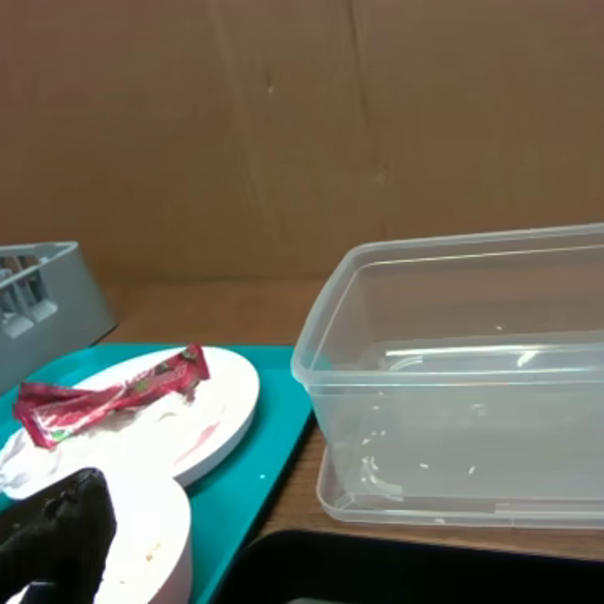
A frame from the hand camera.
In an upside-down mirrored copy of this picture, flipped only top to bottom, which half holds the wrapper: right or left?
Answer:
Left
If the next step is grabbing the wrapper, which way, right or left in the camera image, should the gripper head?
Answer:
Left
